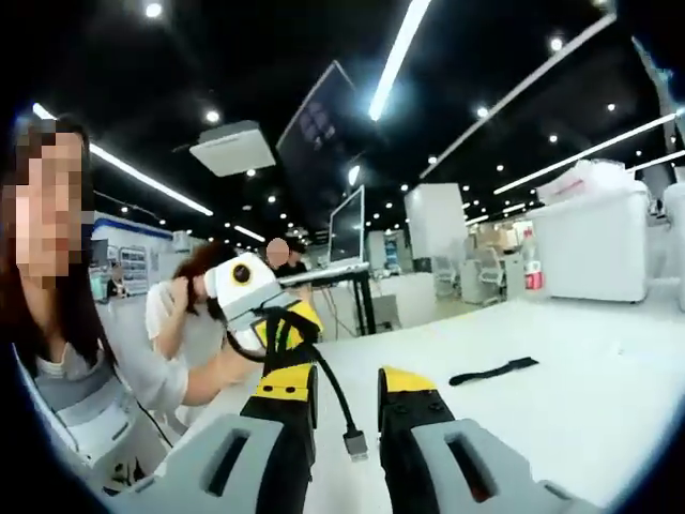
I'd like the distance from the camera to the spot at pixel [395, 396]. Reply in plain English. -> The photo places the spot at pixel [395, 396] at a depth of 2.9 in.
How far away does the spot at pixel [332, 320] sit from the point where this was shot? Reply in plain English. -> The spot at pixel [332, 320] has a depth from the camera of 66.1 in.
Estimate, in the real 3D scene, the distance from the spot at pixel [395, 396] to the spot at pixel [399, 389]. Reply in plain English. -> The estimated distance from the spot at pixel [399, 389] to the spot at pixel [395, 396] is 0.2 in.
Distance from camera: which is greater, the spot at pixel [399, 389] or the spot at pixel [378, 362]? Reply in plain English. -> Of the spot at pixel [399, 389] and the spot at pixel [378, 362], the more distant from the viewpoint is the spot at pixel [378, 362].
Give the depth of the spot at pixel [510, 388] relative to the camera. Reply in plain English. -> The camera's distance to the spot at pixel [510, 388] comes out to 7.9 in.
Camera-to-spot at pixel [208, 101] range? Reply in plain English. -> Judging by eye, the spot at pixel [208, 101] is 62.1 in from the camera.
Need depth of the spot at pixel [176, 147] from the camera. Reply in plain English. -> Seen from the camera, the spot at pixel [176, 147] lies at a depth of 80.2 in.
